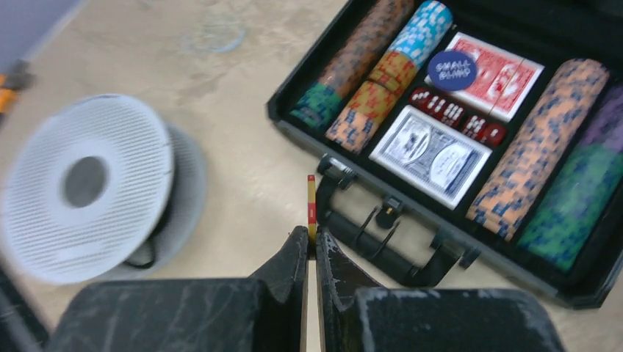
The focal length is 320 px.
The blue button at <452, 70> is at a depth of 318 millimeters.
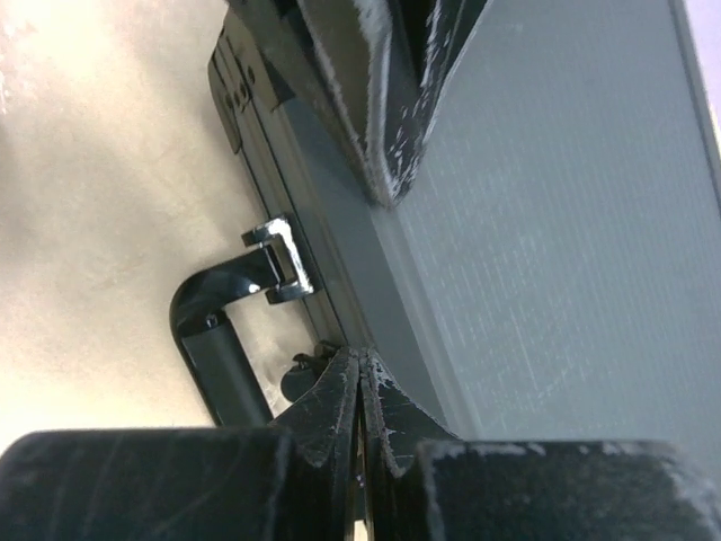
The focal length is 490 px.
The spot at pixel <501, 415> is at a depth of 185 millimeters.
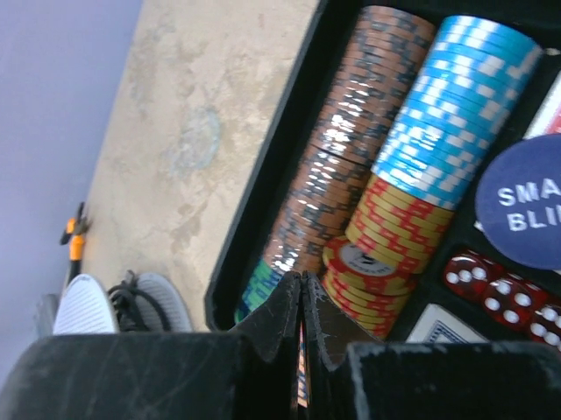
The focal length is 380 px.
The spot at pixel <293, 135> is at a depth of 210 millimeters.
